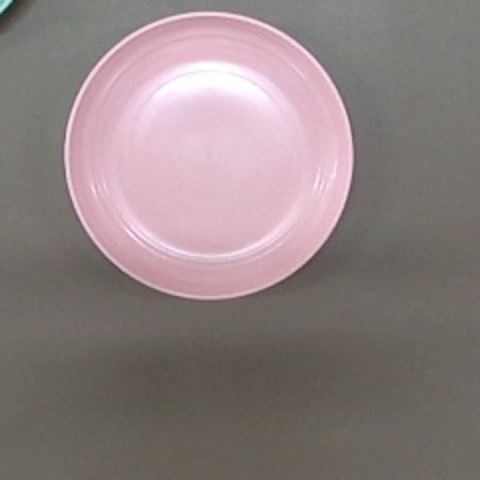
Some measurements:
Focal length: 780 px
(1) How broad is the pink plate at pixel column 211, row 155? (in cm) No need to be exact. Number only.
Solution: 20
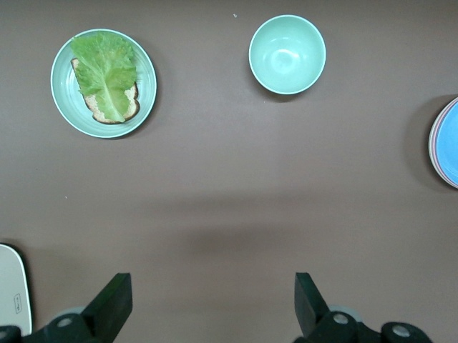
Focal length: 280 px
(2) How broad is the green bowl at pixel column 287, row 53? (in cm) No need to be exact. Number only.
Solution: 14
